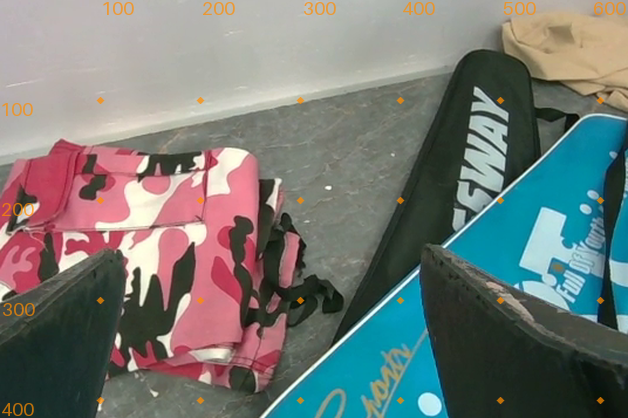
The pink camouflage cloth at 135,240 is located 37.1 centimetres from the end effector's fingertips.
